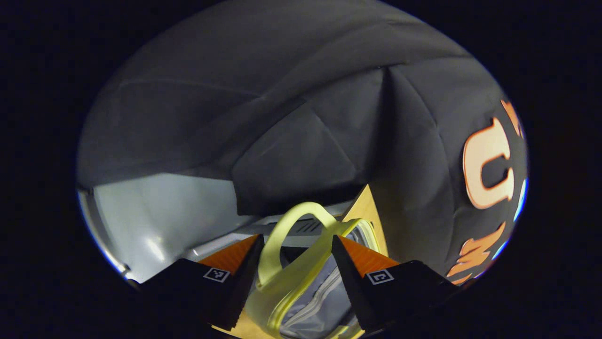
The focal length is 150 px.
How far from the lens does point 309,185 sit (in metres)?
0.68

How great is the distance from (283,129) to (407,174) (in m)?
0.52

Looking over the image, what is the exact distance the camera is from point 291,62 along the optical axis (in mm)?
240

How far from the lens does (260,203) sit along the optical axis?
830mm

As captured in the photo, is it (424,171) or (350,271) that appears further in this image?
(424,171)

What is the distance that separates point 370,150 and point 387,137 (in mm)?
99

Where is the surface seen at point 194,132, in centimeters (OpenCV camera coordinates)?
(-31.3, -13.5, 34.9)

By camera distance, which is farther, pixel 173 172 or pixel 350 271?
pixel 173 172

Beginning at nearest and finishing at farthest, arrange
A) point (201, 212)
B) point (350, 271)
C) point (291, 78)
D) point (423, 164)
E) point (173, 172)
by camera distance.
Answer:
point (350, 271), point (291, 78), point (423, 164), point (173, 172), point (201, 212)

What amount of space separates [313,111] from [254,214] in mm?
758

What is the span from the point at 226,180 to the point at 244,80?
74.4cm

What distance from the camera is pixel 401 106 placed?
39.0 cm

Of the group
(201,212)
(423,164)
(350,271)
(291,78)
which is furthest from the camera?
(201,212)

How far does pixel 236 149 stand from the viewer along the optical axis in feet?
1.92

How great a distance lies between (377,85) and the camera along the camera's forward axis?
0.40 metres

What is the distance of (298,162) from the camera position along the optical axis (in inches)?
24.89

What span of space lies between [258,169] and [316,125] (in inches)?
14.26

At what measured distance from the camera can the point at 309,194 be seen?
0.70 metres

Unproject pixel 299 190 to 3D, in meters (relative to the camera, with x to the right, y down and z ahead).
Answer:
(-0.008, 0.096, 0.701)

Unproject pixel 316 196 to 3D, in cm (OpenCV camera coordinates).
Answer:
(7.1, 12.6, 69.6)

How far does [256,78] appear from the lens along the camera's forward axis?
0.26 meters

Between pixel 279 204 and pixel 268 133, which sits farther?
pixel 279 204

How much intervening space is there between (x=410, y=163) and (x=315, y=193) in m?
0.44
